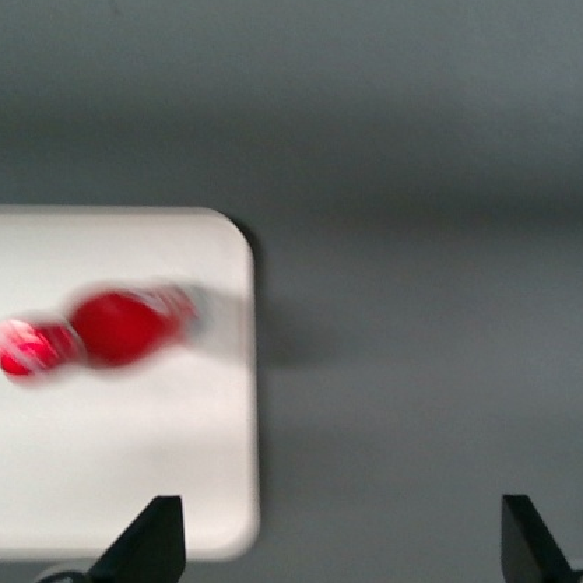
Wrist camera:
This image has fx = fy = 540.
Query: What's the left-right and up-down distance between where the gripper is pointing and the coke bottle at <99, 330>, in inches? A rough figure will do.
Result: Approximately 5 inches left and 1 inch up.
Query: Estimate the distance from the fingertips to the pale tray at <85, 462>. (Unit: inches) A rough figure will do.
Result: 13 inches, roughly.
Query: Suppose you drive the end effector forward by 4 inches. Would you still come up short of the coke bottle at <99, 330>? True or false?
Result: True
